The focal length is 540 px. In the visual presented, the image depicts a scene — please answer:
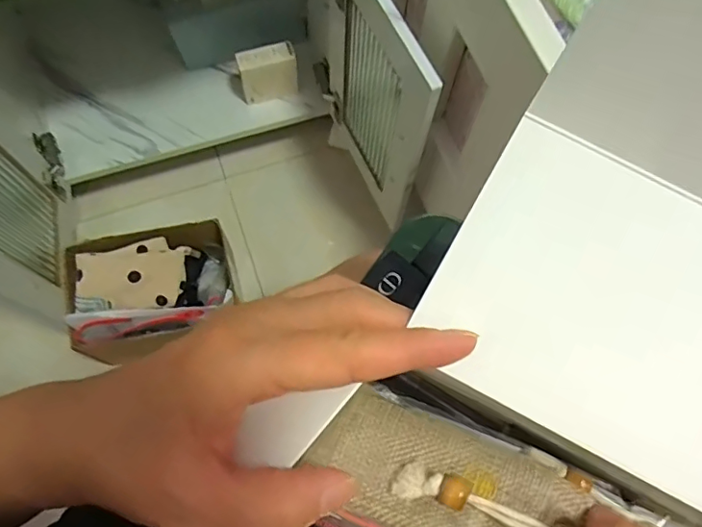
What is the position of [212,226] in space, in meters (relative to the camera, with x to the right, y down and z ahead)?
(-0.192, -0.051, 0.751)

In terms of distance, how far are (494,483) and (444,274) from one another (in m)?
0.088

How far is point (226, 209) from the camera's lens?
0.905 metres

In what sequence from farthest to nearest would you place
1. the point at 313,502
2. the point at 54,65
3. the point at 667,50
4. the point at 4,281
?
the point at 54,65
the point at 4,281
the point at 313,502
the point at 667,50

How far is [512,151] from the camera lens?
0.189 meters

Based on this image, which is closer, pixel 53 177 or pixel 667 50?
pixel 667 50

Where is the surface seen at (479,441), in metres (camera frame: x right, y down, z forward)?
(0.054, 0.074, 0.226)

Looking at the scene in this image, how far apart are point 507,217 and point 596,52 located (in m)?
0.061

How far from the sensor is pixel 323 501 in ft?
0.611

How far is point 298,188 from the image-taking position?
942 millimetres

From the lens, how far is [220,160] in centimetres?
88.3

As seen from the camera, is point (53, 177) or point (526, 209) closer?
point (526, 209)

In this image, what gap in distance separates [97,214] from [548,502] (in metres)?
0.817

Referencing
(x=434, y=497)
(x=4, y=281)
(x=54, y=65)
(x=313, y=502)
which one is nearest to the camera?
(x=313, y=502)

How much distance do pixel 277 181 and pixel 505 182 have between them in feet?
2.485

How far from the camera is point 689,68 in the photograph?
161 millimetres

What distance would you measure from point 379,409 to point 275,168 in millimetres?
722

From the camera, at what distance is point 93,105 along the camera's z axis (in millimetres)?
795

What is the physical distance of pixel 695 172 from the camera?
183 millimetres

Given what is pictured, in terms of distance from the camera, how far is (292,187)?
3.074 ft

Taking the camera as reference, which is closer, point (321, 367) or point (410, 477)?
point (321, 367)

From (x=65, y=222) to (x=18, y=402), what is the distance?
680 mm

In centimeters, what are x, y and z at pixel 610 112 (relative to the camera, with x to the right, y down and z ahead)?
(8.6, -5.0, 18.0)
